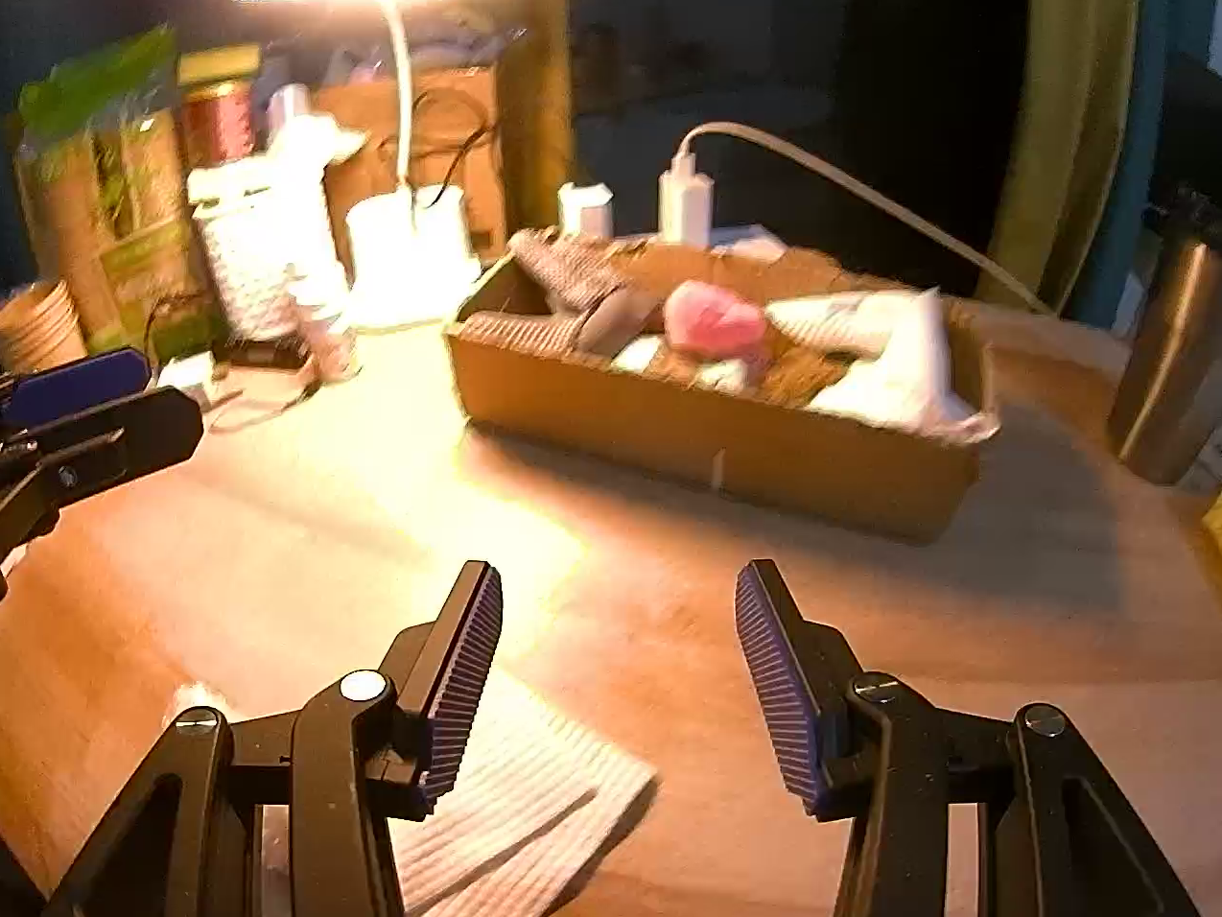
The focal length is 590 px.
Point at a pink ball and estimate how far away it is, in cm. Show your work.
Location: (715, 317)
Opposite edges: (663, 313), (764, 335)
Apparent size = sqrt((764 - 663)^2 + (335 - 313)^2) = 103 px
True size: about 5.5 cm
Depth = focal length * true size / apparent size = 590 * 5.5 / 103 = 31.5 cm
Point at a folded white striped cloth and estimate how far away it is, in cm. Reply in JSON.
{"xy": [521, 817], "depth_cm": 16.2}
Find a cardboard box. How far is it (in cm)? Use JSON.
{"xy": [701, 443], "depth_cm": 26.0}
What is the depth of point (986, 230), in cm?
79.8
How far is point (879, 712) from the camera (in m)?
0.070
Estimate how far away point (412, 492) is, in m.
0.286
